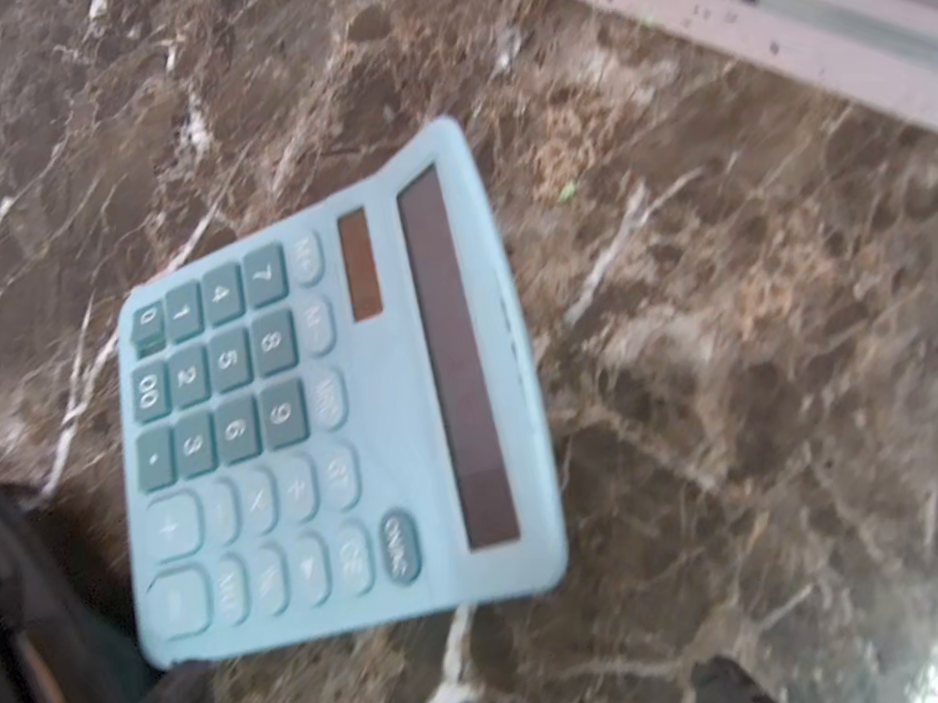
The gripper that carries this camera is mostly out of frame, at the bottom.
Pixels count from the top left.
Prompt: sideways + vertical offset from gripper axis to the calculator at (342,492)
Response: Left: 3.1 cm, then down: 2.3 cm.

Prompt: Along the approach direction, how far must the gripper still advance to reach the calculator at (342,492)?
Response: 7.3 cm.

